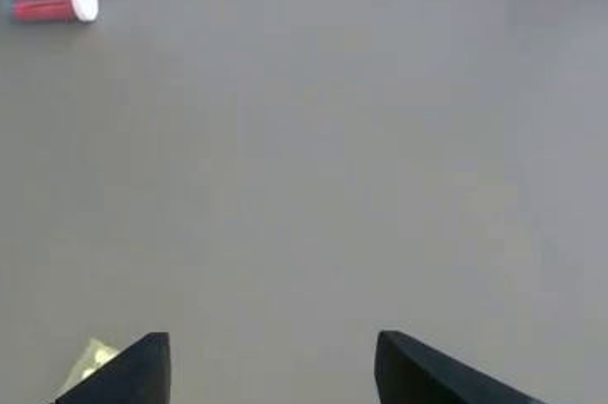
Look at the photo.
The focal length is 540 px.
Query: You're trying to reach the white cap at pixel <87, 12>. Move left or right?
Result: Left
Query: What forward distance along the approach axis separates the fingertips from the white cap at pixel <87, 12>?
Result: 12.1 inches
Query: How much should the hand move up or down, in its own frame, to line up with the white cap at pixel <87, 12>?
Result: Up by 3.7 inches
